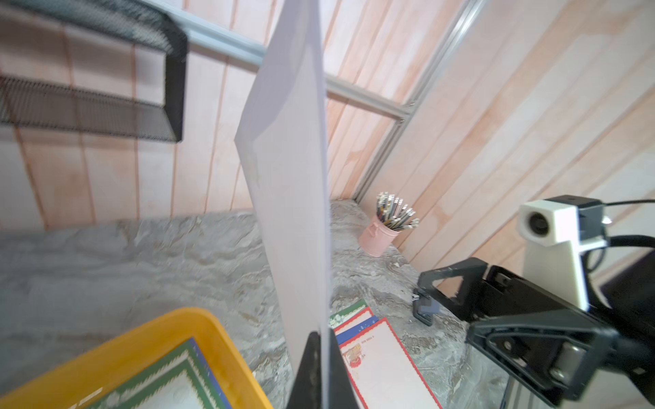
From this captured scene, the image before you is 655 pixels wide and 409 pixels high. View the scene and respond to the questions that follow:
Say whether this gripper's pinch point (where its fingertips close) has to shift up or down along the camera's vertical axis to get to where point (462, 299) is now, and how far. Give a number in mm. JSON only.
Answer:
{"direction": "down", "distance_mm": 31}

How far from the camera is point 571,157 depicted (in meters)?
0.551

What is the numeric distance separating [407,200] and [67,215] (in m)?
0.889

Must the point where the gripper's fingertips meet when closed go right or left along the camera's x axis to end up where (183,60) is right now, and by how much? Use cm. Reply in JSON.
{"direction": "left", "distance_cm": 16.5}

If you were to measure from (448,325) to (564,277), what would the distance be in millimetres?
548

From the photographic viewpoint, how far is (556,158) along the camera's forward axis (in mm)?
569

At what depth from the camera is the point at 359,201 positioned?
96.6 cm

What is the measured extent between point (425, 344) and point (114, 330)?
2.044 feet

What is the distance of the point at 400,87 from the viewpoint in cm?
71.4

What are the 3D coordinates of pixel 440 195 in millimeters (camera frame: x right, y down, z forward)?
(399, -42, 765)

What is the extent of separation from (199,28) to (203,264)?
1.266 ft

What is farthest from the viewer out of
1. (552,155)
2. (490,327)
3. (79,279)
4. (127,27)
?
(552,155)

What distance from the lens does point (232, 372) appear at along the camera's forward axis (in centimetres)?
32.1

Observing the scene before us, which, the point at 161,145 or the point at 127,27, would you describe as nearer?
the point at 127,27

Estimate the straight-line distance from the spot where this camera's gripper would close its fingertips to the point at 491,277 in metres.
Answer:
0.216

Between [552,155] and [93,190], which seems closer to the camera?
[93,190]

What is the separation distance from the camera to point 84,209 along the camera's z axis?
420mm

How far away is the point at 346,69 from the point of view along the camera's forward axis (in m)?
0.571

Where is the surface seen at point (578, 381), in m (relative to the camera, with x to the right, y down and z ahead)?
(0.164, 0.103, 0.146)

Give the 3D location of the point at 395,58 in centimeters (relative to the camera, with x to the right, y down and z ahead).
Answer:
(20.3, -38.8, 63.1)

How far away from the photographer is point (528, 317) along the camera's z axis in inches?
6.56

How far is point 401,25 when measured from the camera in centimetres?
57.2

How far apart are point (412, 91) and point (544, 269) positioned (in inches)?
27.58

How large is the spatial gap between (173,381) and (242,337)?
0.108 meters

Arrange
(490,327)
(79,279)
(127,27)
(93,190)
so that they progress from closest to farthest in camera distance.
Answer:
(490,327) → (127,27) → (79,279) → (93,190)

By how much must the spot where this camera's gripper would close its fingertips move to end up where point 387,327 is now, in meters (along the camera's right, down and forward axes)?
(0.155, 0.212, 0.447)

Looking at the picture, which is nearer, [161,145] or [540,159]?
[161,145]
